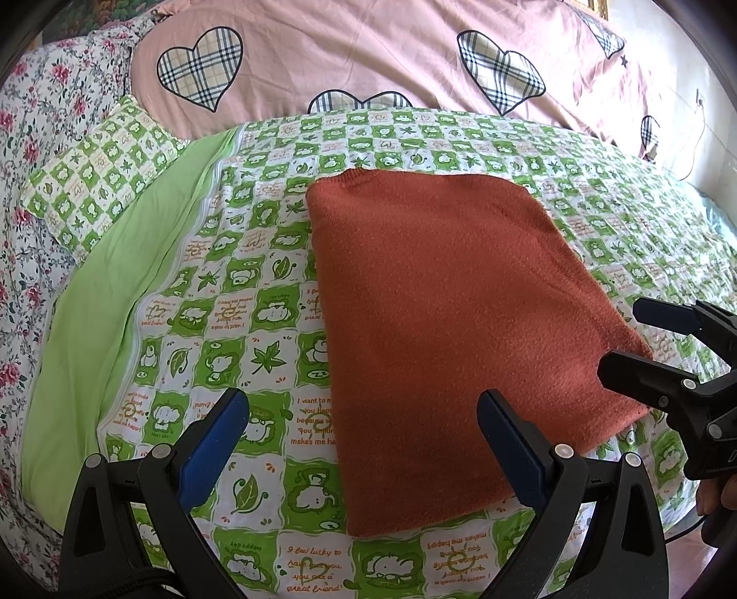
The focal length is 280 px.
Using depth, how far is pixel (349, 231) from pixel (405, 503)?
20.8 cm.

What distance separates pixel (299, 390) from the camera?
18.3 cm.

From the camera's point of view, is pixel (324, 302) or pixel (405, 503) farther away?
Pixel (324, 302).

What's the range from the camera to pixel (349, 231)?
24.0 cm.

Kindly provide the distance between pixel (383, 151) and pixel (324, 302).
29.0 cm.

